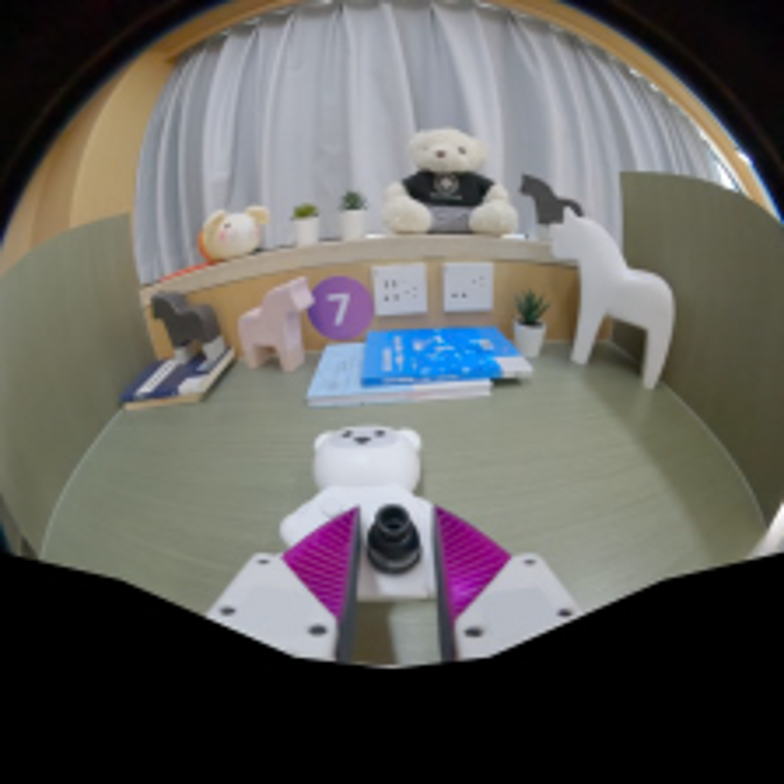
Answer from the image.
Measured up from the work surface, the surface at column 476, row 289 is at 10.3 cm.
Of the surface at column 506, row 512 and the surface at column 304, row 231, the surface at column 506, row 512 is lower.
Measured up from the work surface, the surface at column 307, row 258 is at 17.4 cm.
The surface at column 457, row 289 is 10.3 cm above the work surface.
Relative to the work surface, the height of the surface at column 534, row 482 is 0.0 cm.
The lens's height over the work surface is 22.0 cm.
